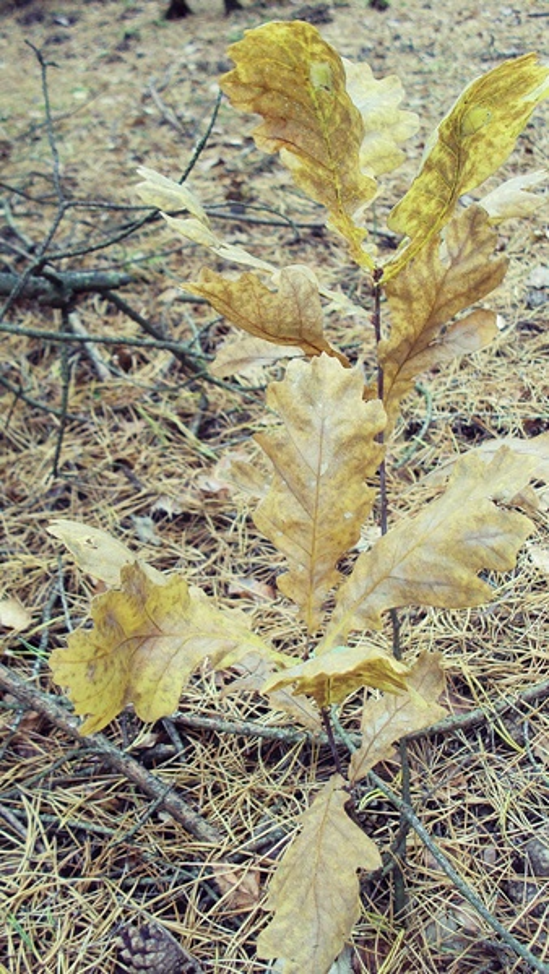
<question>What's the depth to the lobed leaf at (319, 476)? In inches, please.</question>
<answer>16.1 in.</answer>
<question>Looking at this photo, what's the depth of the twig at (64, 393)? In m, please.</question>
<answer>0.768 m.</answer>
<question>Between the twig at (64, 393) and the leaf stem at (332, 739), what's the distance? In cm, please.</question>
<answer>39.0 cm.</answer>
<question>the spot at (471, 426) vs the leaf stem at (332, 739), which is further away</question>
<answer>The spot at (471, 426).</answer>
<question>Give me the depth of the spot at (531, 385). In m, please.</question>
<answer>0.801 m.</answer>
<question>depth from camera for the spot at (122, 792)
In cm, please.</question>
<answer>57.6 cm.</answer>
